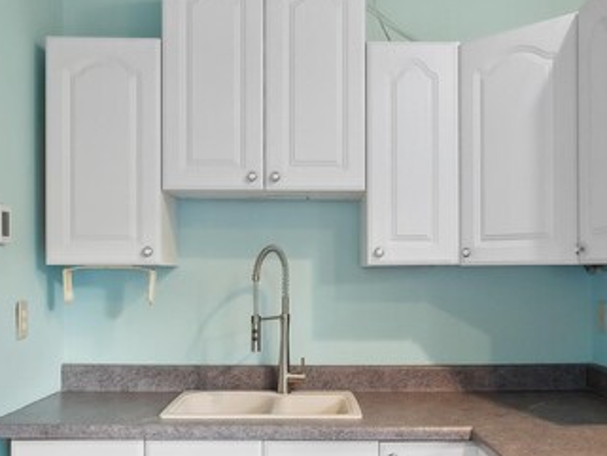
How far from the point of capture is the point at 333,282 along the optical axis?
2.32 m

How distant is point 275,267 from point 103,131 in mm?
732

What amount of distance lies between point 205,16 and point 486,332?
4.74 feet

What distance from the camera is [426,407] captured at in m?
1.95

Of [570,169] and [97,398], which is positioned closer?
[570,169]

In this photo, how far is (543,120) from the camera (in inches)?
72.7

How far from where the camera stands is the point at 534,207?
1858 millimetres

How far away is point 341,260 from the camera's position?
7.62ft

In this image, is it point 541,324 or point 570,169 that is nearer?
point 570,169

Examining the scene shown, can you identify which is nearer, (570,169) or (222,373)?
(570,169)

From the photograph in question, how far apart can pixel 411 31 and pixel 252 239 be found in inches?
37.8

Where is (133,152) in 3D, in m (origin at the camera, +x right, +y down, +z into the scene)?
(-0.53, -0.23, 2.05)

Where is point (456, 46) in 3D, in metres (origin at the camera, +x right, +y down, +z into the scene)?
(0.49, -0.57, 2.05)

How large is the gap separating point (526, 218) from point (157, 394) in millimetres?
1357

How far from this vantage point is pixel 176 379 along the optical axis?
7.45ft

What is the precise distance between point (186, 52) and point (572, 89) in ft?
3.79

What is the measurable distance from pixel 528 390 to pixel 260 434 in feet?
3.54

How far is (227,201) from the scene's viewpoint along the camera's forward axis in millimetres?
2325

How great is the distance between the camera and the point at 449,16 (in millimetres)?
2401

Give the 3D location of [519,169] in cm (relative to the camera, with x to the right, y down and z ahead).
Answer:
(64, -17, 189)

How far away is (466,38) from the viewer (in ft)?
7.85
